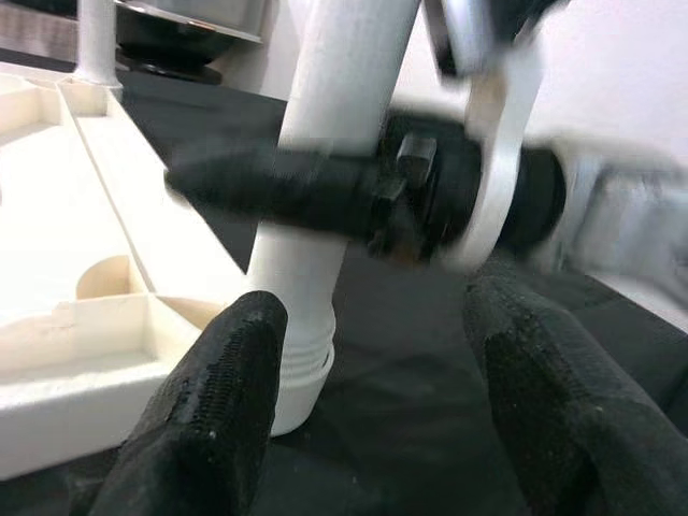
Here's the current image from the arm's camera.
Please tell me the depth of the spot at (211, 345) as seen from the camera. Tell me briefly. In camera coordinates, the spot at (211, 345) has a depth of 7.3 centimetres.
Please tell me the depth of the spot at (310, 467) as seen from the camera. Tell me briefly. In camera coordinates, the spot at (310, 467) has a depth of 19.6 centimetres.
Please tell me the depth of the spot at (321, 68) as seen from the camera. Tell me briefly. In camera coordinates, the spot at (321, 68) has a depth of 13.3 centimetres.
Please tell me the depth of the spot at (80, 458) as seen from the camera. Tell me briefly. In camera coordinates, the spot at (80, 458) has a depth of 16.1 centimetres.
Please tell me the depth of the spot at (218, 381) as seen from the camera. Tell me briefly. In camera coordinates, the spot at (218, 381) has a depth of 6.6 centimetres.
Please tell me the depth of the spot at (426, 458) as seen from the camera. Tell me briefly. In camera coordinates, the spot at (426, 458) has a depth of 22.0 centimetres.
